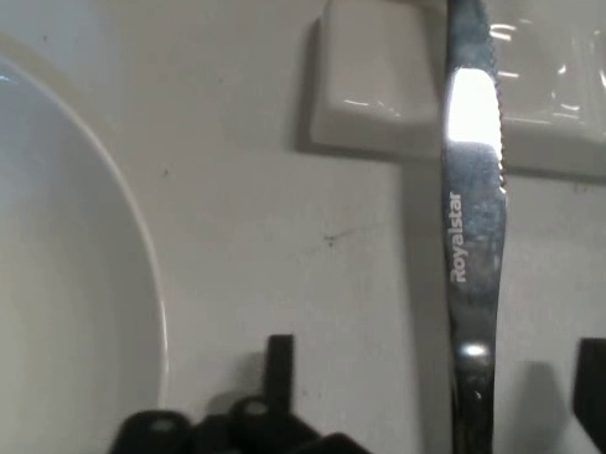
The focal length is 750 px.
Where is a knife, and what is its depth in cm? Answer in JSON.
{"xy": [469, 228], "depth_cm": 19.6}
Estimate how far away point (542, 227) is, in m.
0.22
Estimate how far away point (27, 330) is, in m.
0.19
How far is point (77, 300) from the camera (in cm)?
18.9
